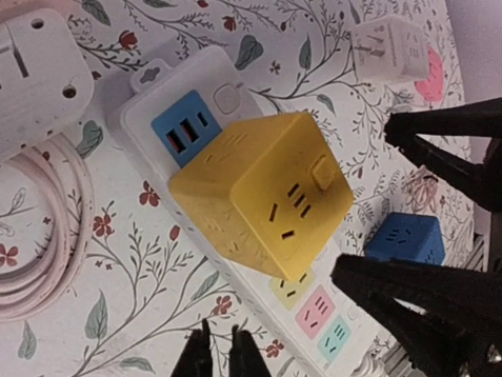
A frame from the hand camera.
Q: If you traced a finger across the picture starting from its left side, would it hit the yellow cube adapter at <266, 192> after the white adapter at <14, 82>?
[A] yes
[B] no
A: A
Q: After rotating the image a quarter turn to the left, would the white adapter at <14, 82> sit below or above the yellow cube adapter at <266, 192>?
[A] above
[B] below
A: B
